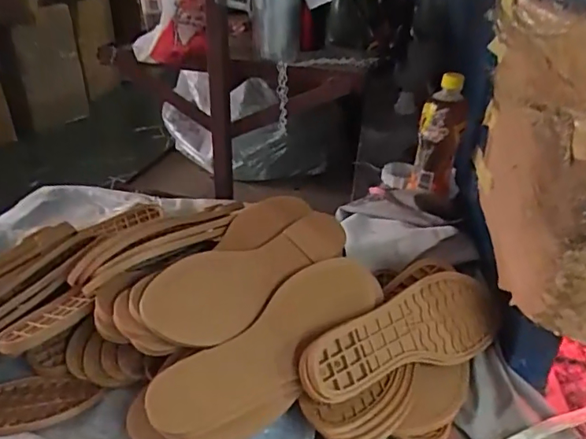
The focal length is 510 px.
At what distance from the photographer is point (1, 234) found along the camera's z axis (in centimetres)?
73.8

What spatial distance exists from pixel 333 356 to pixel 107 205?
1.756ft

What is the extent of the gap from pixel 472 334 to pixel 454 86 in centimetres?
36.5

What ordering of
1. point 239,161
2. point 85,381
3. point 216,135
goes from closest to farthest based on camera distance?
point 85,381 → point 216,135 → point 239,161

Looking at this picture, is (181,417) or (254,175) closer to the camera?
(181,417)

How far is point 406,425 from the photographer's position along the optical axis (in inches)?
18.32

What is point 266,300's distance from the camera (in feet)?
1.610

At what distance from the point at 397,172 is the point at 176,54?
438mm

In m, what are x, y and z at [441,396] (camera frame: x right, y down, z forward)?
(0.142, 0.170, 0.485)

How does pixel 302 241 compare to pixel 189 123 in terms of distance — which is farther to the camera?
pixel 189 123

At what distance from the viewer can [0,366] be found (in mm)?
537

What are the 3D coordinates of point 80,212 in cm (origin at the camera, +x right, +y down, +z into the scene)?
(-34.5, -1.1, 82.5)

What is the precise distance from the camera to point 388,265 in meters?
0.656

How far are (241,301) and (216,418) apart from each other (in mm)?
105

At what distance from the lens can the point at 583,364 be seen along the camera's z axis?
1.953 ft

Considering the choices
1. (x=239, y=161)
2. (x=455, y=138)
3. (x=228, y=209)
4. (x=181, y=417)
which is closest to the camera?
(x=181, y=417)

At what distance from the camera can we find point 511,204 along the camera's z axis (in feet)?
1.740

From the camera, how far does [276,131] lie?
3.538 feet

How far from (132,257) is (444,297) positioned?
31.4 cm

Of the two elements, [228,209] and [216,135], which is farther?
[216,135]

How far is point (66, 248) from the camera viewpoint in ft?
2.047

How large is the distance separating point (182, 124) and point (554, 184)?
959 millimetres

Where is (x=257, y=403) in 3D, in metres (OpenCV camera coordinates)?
(-0.031, 0.157, 0.433)
